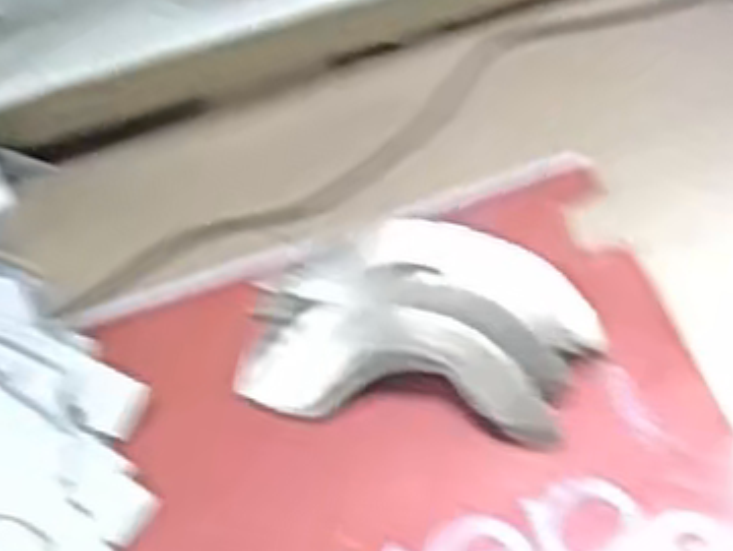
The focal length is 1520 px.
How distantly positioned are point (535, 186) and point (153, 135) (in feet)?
0.837

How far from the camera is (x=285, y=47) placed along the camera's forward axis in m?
1.026

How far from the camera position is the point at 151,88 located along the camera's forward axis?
1.011 metres

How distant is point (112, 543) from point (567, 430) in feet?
0.814

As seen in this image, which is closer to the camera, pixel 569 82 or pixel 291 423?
pixel 291 423

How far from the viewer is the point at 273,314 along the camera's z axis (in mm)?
877

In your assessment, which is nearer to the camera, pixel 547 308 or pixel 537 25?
pixel 547 308

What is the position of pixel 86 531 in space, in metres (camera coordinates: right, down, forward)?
(-0.147, 0.134, 0.808)

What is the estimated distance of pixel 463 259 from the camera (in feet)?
2.923

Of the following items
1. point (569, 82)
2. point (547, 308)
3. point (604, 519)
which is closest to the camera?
point (604, 519)

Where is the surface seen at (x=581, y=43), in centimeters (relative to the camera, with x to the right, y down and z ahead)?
(14.0, -15.1, 99.3)

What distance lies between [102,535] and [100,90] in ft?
1.060

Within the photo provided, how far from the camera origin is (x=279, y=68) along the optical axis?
3.352 ft

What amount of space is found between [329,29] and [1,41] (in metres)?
0.210

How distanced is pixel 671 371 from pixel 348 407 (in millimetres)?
181

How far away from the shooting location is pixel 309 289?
0.888 m

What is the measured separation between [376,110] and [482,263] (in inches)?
6.26

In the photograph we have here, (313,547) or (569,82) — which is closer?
(313,547)

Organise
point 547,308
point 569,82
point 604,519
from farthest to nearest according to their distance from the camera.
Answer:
point 569,82 → point 547,308 → point 604,519

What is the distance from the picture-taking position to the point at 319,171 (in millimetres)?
979

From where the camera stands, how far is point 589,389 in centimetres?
82.5

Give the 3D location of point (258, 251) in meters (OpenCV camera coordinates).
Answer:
(-0.064, -0.014, 0.930)

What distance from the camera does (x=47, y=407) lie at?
2.777 feet
